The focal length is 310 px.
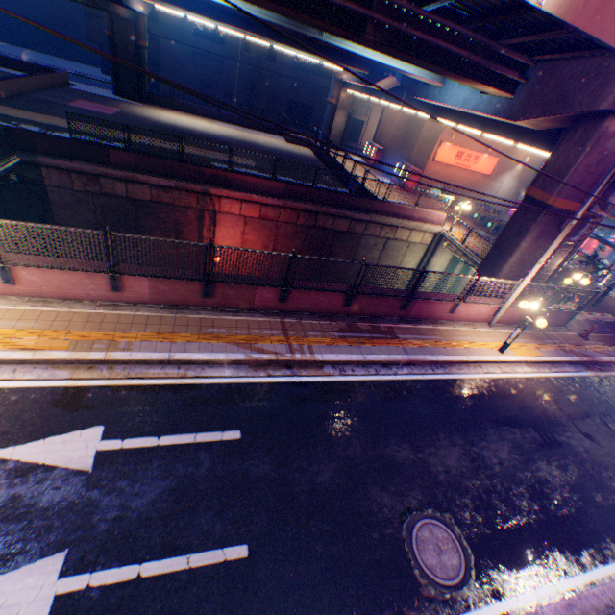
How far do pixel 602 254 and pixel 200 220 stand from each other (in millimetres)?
59472

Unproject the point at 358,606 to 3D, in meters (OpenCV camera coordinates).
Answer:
(0.84, 4.88, 5.02)

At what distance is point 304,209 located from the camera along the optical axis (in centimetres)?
1911

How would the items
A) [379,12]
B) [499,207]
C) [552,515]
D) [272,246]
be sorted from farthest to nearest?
[499,207], [272,246], [379,12], [552,515]

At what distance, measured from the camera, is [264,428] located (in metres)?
7.07

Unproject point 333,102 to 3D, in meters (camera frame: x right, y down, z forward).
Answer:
(3.01, -23.37, 35.03)

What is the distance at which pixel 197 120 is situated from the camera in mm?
31344

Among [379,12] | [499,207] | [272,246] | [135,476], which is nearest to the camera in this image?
[135,476]

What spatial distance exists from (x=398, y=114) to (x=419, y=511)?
3658 cm

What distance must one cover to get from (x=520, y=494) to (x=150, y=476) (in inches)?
328

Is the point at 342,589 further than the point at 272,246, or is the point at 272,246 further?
the point at 272,246

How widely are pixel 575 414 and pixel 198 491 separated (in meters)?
11.8

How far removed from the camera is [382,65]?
54.4 ft

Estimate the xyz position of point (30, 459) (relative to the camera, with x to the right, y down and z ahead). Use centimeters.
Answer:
(-493, 271, 546)

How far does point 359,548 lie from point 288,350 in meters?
4.82

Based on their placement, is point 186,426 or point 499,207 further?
point 499,207

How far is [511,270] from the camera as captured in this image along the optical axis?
45.0 feet

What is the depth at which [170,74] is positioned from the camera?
38719mm

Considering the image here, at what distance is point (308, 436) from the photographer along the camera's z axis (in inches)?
283

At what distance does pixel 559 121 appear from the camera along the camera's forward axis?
464 inches

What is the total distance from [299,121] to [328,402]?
51.0 m

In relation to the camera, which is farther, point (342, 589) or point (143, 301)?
point (143, 301)

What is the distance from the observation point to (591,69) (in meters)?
10.4
